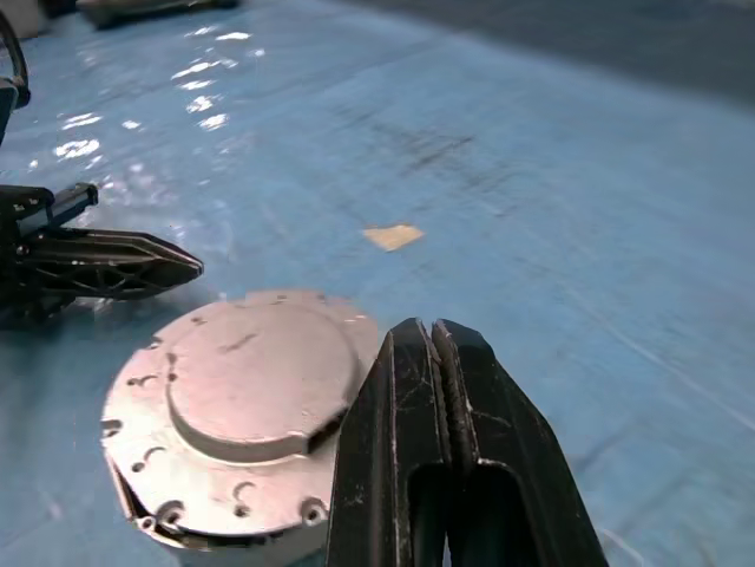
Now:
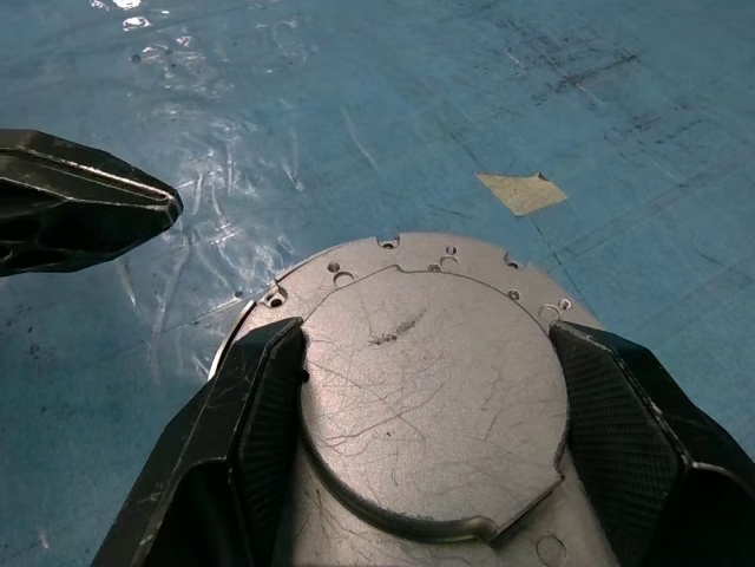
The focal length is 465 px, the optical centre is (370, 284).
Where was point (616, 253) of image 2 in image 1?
[457, 265]
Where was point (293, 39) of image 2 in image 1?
[221, 158]
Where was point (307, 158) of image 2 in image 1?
[237, 237]
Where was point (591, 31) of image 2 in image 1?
[439, 125]
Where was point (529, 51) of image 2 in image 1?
[394, 144]
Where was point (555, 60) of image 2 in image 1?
[413, 148]
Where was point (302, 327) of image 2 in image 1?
moved
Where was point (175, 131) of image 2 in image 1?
hidden
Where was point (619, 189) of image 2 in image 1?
[459, 225]
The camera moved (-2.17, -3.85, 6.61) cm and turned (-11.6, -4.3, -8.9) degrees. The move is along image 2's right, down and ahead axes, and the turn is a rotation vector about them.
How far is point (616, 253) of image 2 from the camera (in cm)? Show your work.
In image 1: (457, 265)
Lens distortion: small
With the camera's turn undone = (457, 265) rotated by (11.6, 4.3, 8.9) degrees = (506, 185)
Parallax in x = 506 - 616 = -110 px
Pixels from centre = 506 - 370 = 136 px
Depth = (focal length * move right - pixels from centre * move ahead) / parallax = (465 * (-2.17) - 136 * 6.61) / (-110) = (-1009.05 - 898.96) / (-110) = -1908.01 / (-110) = 17.3 cm
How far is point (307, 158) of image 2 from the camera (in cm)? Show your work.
In image 1: (237, 237)
Lens distortion: small
With the camera's turn undone = (237, 237) rotated by (11.6, 4.3, 8.9) degrees = (285, 122)
Parallax in y = 122 - 158 = -36 px
Pixels from centre = 122 - 284 = -162 px
Depth = (focal length * move down - pixels from centre * move ahead) / parallax = (465 * (-3.85) - (-162) * 6.61) / (-36) = (-1790.25 - (-1070.82)) / (-36) = -719.43 / (-36) = 20.0 cm
